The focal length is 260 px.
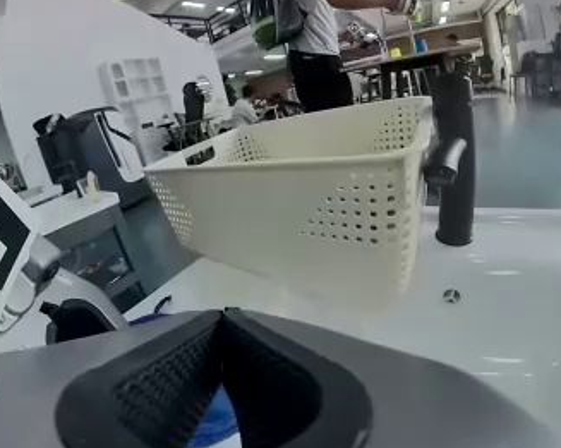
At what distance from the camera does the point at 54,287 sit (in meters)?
0.148

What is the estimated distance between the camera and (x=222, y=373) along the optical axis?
104 millimetres

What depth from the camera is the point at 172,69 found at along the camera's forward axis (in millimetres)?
3590

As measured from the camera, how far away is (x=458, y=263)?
270 mm

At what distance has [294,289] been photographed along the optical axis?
0.292m

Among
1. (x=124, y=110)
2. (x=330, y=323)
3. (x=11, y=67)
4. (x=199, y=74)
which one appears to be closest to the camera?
(x=330, y=323)

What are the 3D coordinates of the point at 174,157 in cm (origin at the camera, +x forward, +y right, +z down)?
(38.5, -17.1, -10.7)

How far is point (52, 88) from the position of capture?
6.532 ft

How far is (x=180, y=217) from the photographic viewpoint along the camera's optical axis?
0.338 meters

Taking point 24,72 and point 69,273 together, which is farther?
point 24,72

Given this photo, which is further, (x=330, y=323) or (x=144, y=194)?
(x=144, y=194)

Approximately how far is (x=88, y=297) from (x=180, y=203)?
0.174 meters

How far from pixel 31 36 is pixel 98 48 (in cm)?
97.0

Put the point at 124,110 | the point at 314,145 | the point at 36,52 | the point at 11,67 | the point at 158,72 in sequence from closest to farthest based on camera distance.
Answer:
the point at 314,145
the point at 11,67
the point at 36,52
the point at 124,110
the point at 158,72

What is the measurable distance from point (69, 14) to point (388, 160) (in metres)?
4.146

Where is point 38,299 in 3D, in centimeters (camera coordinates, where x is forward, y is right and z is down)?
(13.0, -16.0, 5.9)

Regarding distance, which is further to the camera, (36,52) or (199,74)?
(199,74)

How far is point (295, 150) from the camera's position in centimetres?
45.6

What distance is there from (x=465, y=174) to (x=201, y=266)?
33.1cm

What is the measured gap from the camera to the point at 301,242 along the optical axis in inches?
9.58

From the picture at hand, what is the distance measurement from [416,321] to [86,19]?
14.112 ft

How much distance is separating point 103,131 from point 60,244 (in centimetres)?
176.6

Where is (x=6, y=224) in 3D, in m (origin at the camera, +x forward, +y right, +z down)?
(0.098, -0.153, 0.006)
